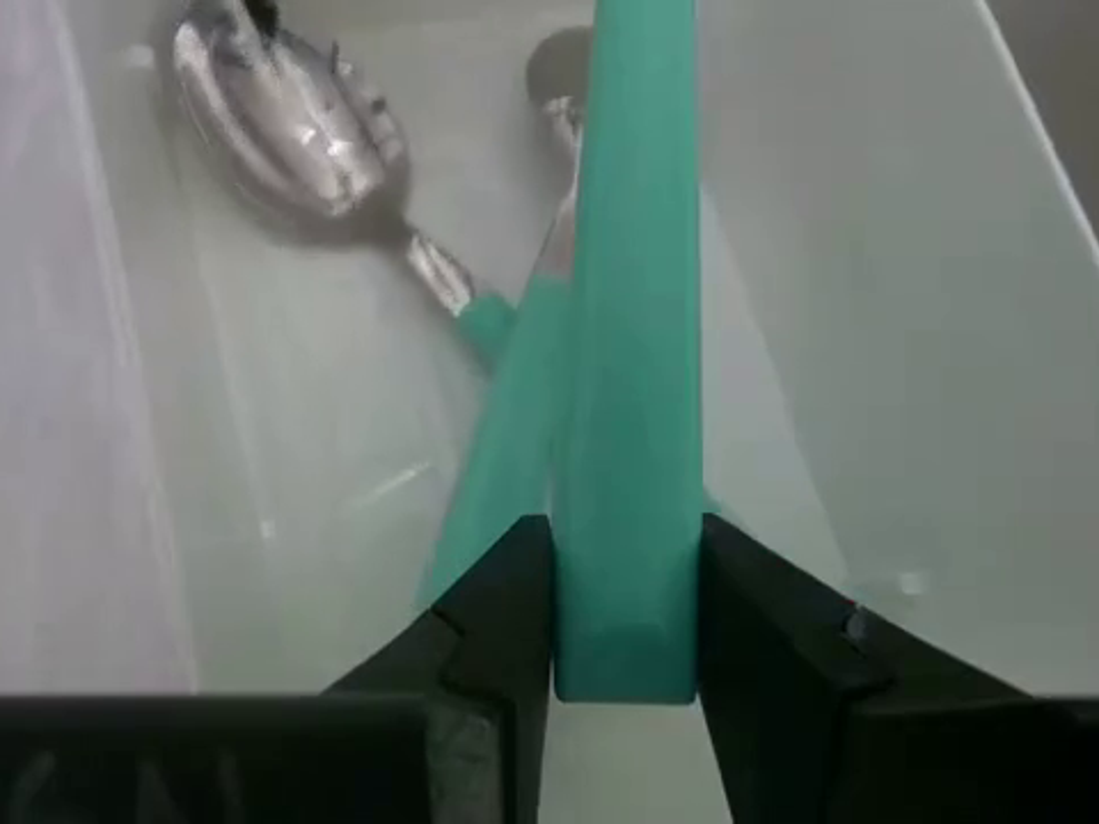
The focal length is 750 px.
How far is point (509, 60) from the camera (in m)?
0.197
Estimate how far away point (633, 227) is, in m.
0.104
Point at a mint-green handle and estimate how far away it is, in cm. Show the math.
Position in the image: (626, 500)
Edge pixels: (575, 351), (697, 351)
Size in pixels = 697 − 575 = 122 px
Real size ≈ 1.6 cm
Depth = focal length × real size ÷ size in pixels = 750 × 1.6 ÷ 122 = 9.8 cm
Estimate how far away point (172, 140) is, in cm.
17.4
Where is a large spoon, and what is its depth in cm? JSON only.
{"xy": [291, 115], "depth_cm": 17.6}
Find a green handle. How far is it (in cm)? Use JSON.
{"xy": [484, 321], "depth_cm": 17.2}
